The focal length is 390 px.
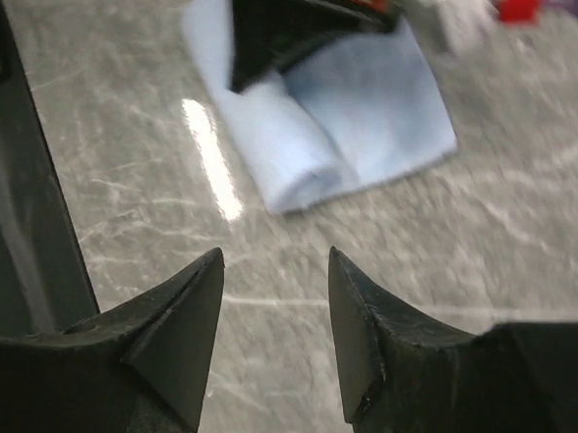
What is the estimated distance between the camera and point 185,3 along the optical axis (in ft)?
1.13

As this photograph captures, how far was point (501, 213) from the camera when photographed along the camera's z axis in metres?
0.30

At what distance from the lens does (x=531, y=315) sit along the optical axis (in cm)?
29.5

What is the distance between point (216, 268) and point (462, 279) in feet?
0.77

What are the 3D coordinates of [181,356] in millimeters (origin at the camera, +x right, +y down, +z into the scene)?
(-27, 35, 95)

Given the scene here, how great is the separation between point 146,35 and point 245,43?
13.9cm

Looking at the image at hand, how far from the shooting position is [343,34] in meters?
0.23

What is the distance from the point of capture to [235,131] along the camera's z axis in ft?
0.97

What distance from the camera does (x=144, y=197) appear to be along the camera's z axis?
1.126ft

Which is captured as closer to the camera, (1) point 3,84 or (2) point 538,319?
(2) point 538,319

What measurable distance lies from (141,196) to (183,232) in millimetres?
51

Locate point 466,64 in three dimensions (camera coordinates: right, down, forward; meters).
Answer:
(0.143, -0.122, 0.307)

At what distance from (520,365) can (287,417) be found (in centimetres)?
32.7

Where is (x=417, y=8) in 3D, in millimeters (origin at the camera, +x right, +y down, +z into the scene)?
(70, -114, 208)

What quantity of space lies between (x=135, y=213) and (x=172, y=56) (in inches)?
5.72

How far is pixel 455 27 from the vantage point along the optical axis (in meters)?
0.20

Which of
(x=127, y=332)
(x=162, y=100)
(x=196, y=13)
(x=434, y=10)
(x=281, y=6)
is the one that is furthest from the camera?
(x=162, y=100)

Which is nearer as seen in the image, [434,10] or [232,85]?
[434,10]

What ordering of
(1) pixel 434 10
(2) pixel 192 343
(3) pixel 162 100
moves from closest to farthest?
(2) pixel 192 343
(1) pixel 434 10
(3) pixel 162 100

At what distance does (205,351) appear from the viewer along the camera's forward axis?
0.12 metres

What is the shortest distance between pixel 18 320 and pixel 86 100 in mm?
213

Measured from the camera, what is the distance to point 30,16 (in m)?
0.37

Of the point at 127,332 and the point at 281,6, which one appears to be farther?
the point at 281,6
